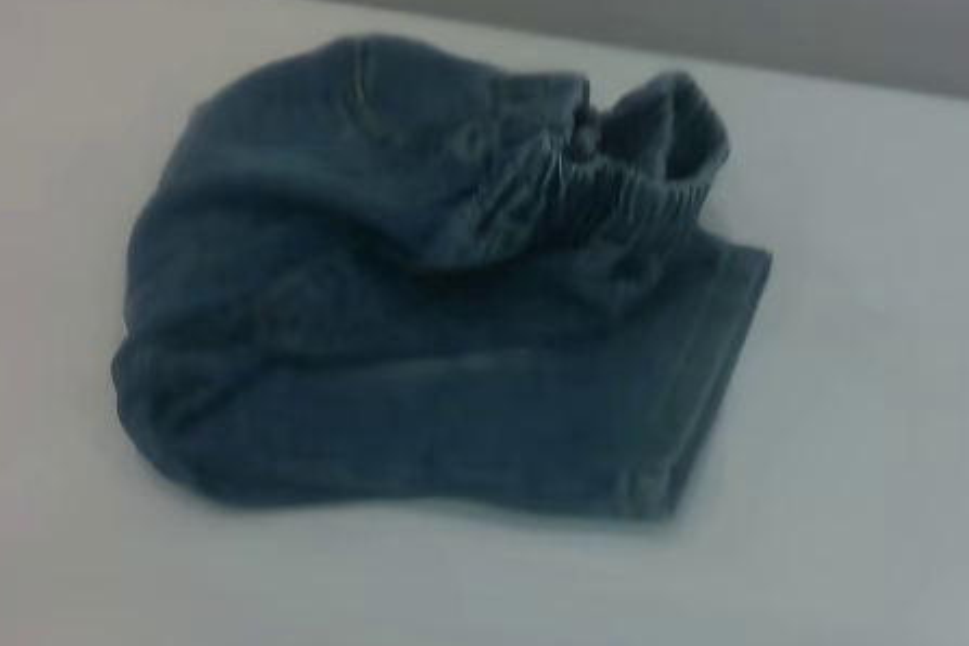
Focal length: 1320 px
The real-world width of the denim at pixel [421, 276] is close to 0.29m.
